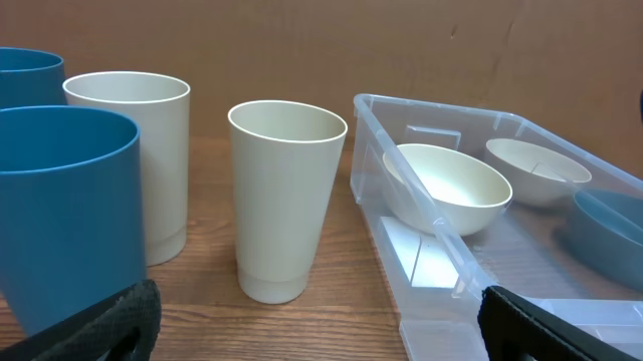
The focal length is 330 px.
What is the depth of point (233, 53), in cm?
53.1
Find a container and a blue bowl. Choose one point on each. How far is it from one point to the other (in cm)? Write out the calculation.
Container: at (575, 289), depth ≈ 37.4 cm
Blue bowl: at (604, 240), depth ≈ 36.9 cm
Offset in the image plane ≈ 6.5 cm
Depth offset = 37.4 − 36.9 = 0.5 cm
Straight-line distance = √(offset in the image plane² + depth offset²) = √(6.5² + 0.5²) = 6.5 cm
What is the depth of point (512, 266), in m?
0.393
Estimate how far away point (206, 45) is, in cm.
52.0
